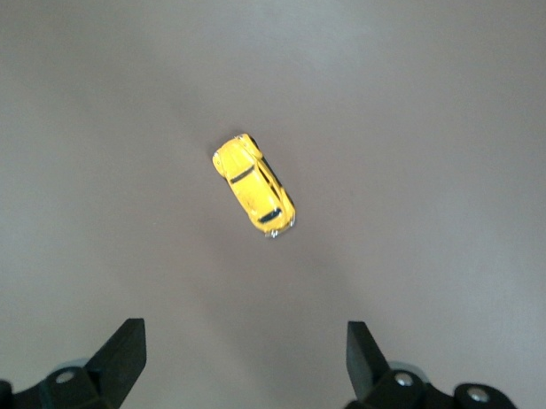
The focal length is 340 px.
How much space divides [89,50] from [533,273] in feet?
1.692

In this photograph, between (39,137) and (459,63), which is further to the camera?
(39,137)

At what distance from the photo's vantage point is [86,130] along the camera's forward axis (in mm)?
370

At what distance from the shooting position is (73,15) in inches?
13.62

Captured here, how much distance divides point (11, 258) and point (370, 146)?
0.440 meters

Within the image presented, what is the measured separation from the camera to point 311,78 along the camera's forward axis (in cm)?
33.7

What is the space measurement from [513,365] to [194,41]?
0.485 metres

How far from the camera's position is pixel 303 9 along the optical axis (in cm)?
32.4

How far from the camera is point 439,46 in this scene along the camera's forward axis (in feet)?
1.047

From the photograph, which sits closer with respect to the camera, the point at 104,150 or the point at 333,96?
the point at 333,96

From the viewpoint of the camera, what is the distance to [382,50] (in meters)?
0.325

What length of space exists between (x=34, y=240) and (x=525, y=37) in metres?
0.559

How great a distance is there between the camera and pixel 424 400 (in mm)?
98

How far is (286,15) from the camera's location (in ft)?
1.072

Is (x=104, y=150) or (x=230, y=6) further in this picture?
(x=104, y=150)

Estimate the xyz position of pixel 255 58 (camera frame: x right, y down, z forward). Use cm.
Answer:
(-1.7, -14.4, 33.8)

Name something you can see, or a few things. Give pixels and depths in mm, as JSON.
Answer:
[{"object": "yellow beetle car", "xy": [253, 186], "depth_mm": 333}]

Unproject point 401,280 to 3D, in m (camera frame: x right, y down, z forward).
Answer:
(0.138, 0.082, 0.369)
